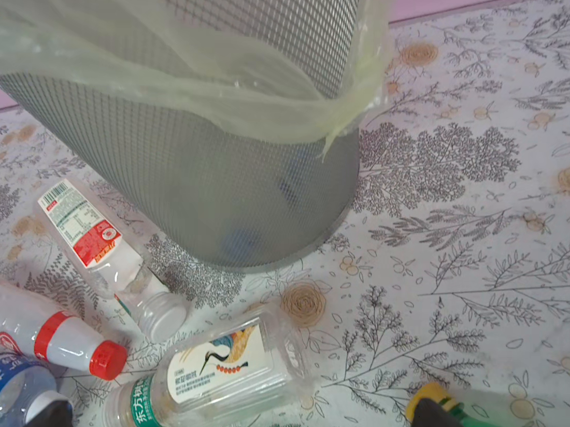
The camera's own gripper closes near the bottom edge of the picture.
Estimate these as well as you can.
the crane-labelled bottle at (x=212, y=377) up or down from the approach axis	down
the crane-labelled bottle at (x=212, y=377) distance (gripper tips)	15 centimeters
